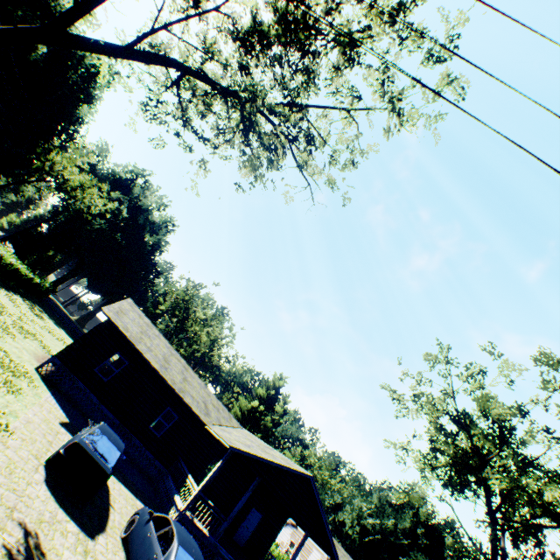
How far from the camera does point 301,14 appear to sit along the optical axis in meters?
10.5

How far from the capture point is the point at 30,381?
44.6ft

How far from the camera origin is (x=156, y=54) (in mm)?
11531

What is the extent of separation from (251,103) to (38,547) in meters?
16.4

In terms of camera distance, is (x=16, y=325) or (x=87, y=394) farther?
(x=16, y=325)

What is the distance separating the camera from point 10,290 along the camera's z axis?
95.9 ft

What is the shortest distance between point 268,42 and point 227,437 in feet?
63.5

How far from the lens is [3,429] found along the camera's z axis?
8539 mm

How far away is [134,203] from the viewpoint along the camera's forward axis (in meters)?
72.3

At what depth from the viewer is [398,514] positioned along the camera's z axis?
51.3 metres

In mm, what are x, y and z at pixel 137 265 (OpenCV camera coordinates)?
(-32167, -3266, 63344)

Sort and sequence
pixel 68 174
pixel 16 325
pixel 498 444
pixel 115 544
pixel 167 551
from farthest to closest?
pixel 68 174 → pixel 16 325 → pixel 498 444 → pixel 115 544 → pixel 167 551

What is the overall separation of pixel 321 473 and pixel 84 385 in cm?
6985

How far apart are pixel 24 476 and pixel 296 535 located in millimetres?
36858

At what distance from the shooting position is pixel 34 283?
35938 millimetres

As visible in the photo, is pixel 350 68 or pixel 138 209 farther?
pixel 138 209

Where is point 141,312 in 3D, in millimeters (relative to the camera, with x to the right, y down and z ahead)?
(-11531, 2728, 23281)

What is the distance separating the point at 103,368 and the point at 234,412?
4123 cm

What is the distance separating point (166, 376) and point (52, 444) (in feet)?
25.8

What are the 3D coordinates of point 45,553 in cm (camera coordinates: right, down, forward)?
(-527, 614, 629)

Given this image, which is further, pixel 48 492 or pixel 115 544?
pixel 115 544

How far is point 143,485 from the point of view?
1611cm

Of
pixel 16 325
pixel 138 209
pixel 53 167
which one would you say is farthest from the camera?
pixel 138 209
